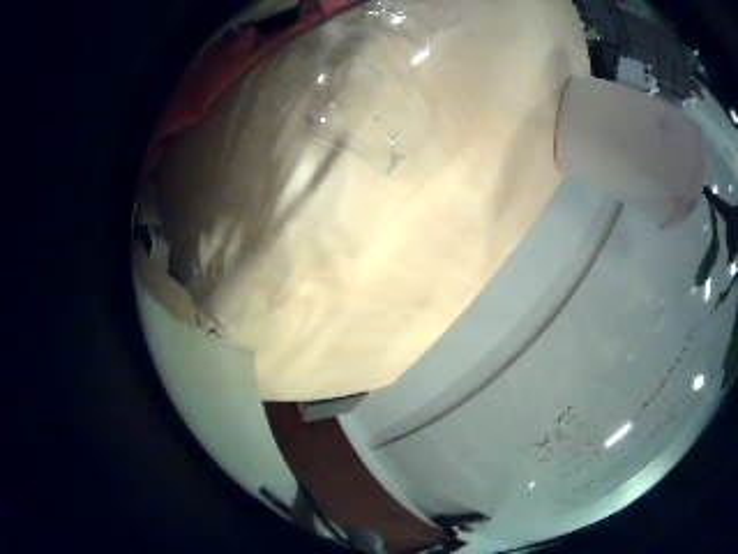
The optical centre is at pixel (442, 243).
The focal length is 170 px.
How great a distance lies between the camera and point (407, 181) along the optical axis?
0.106 m

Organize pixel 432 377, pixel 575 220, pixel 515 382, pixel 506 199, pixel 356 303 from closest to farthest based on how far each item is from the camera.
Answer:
1. pixel 356 303
2. pixel 506 199
3. pixel 515 382
4. pixel 575 220
5. pixel 432 377

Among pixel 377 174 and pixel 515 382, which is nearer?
pixel 377 174

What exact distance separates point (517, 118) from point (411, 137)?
0.112 m

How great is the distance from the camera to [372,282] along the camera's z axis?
13.4 centimetres

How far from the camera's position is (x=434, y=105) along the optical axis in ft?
0.285

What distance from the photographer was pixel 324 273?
10.2 centimetres

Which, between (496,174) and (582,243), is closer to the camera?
(496,174)

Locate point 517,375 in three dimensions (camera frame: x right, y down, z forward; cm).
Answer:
(29.6, 51.9, 54.7)

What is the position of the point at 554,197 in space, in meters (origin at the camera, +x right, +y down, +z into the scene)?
(0.502, -0.210, 0.681)

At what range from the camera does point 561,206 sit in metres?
0.659

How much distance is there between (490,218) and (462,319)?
2.140ft

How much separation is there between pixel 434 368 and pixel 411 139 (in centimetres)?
90.8

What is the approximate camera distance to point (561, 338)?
0.517 meters

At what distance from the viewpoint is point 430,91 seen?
0.080 m

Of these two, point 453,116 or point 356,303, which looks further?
point 356,303

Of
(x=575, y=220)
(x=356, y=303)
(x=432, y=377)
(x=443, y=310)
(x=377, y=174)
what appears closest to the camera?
(x=377, y=174)

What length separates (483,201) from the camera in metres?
0.168

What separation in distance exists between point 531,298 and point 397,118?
722 millimetres

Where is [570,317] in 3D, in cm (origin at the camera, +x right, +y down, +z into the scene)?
(47.9, 27.5, 52.4)

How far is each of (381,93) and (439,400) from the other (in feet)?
3.346

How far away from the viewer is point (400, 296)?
167 mm

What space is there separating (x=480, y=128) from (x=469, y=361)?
81.5cm
